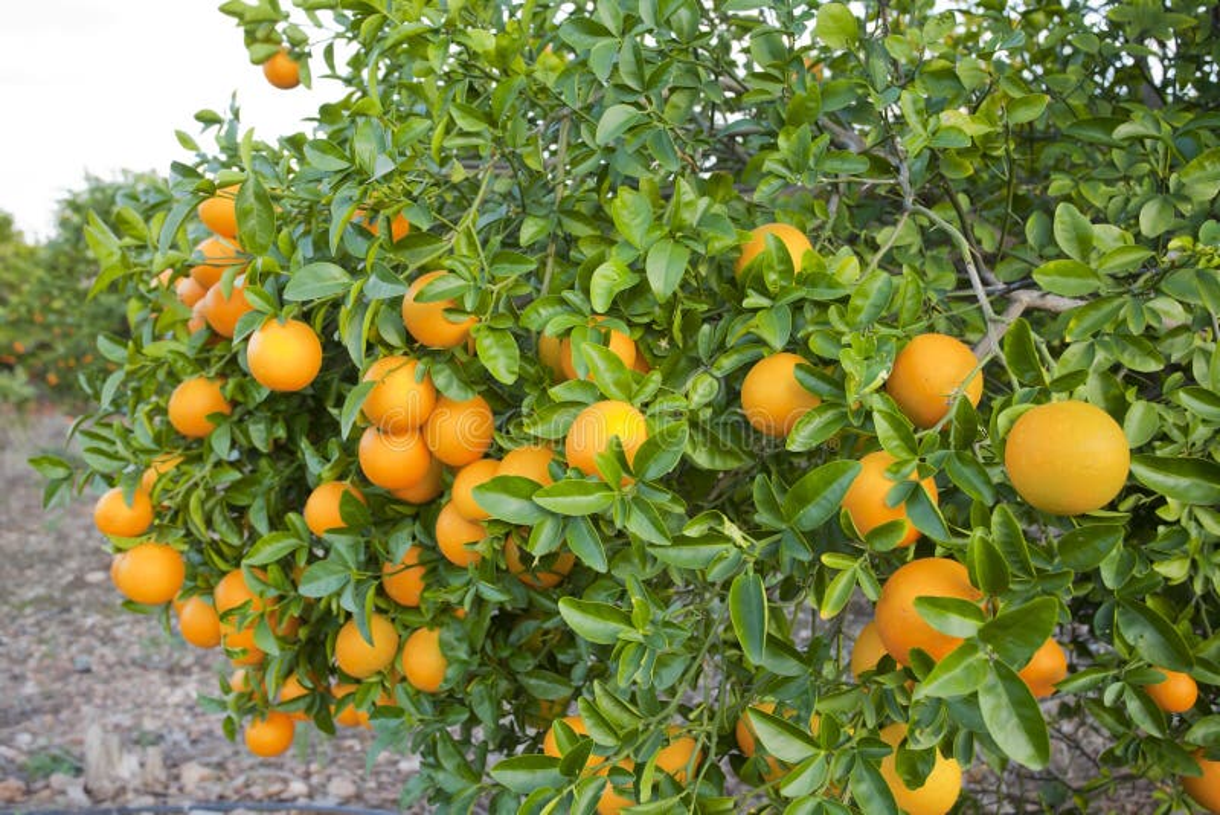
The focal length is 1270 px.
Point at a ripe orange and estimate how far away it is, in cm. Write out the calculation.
Position in the image: (1066, 457)
Endpoints: (1004, 450), (1130, 464)
Apparent size = sqrt((1130 - 1004)^2 + (464 - 450)^2) = 127 px
Physical size: about 8.1 cm
Distance = focal length * physical size / apparent size = 1270 * 8.1 / 127 = 81.0 cm
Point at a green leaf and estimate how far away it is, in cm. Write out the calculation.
Position in the image: (1014, 718)
Endpoints: (992, 664), (1039, 768)
Apparent size = sqrt((1039 - 992)^2 + (768 - 664)^2) = 114 px
Physical size: about 6.6 cm
Distance = focal length * physical size / apparent size = 1270 * 6.6 / 114 = 73.5 cm
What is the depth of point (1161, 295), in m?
0.96
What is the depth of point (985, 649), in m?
0.75
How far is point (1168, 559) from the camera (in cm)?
94.7
